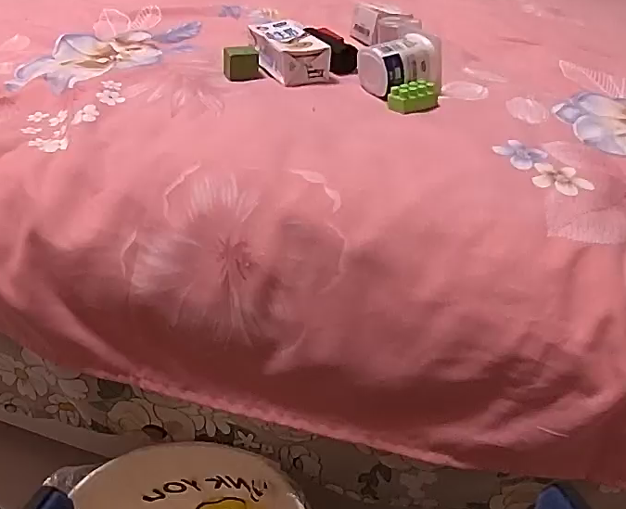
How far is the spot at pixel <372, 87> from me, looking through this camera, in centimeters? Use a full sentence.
The spot at pixel <372, 87> lies at roughly 52.0 cm from the camera.
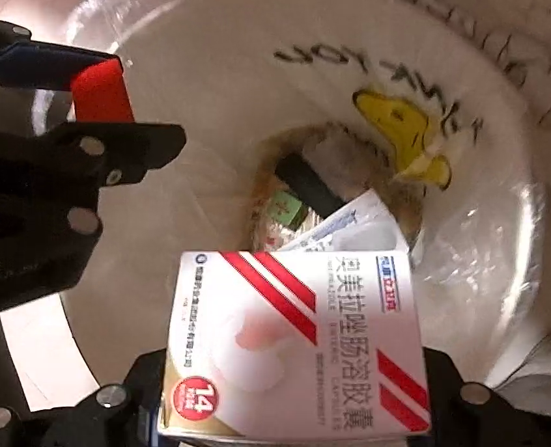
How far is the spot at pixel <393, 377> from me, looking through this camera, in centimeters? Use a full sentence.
The spot at pixel <393, 377> lies at roughly 7.5 cm from the camera.
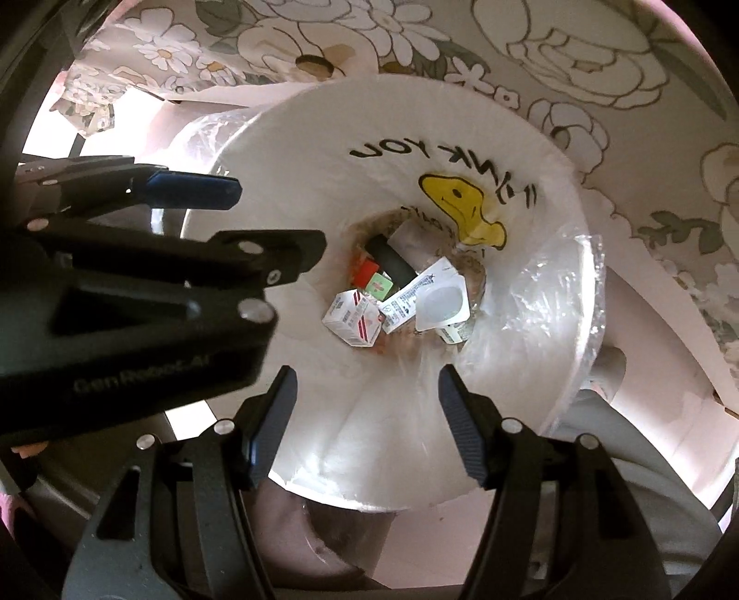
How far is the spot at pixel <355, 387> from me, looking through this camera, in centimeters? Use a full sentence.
The spot at pixel <355, 387> lies at roughly 29.2 cm from the camera.
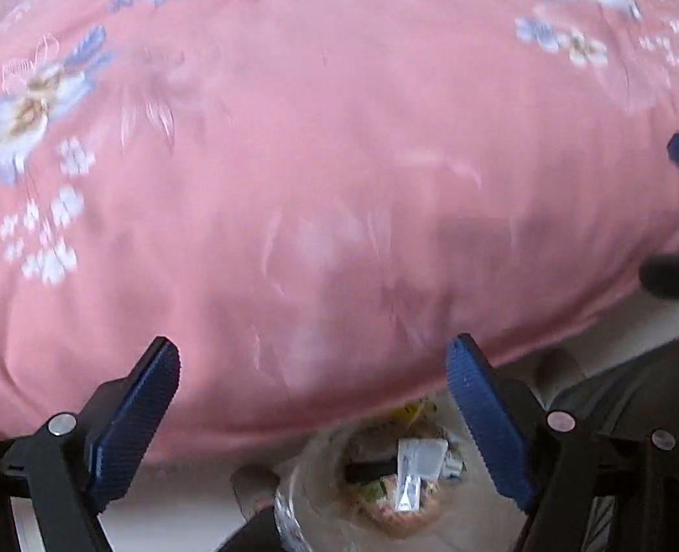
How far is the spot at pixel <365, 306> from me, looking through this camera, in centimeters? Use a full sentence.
The spot at pixel <365, 306> lies at roughly 20.5 cm from the camera.
